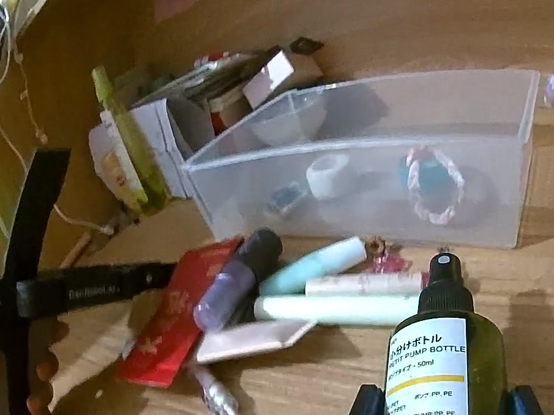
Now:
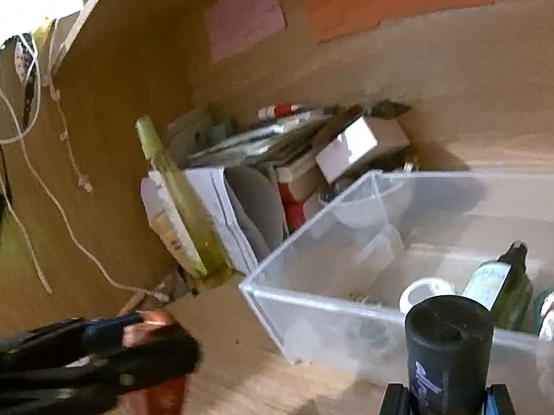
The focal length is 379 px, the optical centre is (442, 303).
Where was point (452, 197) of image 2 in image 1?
[352, 102]
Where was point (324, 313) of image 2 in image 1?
[244, 166]
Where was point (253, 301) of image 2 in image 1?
[189, 181]
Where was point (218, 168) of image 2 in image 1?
[162, 100]
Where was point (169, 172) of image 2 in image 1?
[118, 113]
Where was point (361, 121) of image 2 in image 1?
[280, 55]
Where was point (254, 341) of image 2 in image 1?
[188, 239]
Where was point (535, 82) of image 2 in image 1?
[426, 14]
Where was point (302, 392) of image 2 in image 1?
hidden
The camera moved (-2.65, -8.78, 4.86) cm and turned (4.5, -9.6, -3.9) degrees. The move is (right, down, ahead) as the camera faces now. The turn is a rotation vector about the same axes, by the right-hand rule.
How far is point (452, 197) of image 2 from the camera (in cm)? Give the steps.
Same point in image 1: (352, 102)
Lens distortion: too large to triangulate
Depth by eye ≈ 29.9 cm
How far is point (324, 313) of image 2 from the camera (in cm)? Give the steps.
Same point in image 1: (244, 166)
Lens distortion: too large to triangulate
Depth by eye ≈ 19.7 cm
